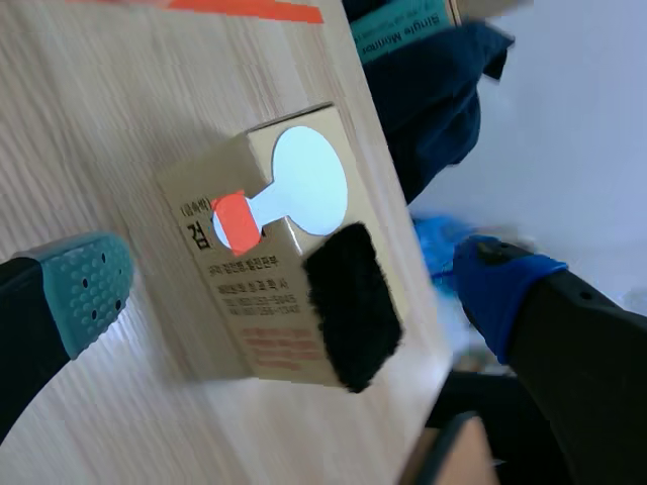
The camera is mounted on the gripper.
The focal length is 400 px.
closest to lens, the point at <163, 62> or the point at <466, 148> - the point at <163, 62>
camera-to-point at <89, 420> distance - 231 millimeters
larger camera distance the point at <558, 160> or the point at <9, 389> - the point at <558, 160>
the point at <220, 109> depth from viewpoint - 332 millimeters
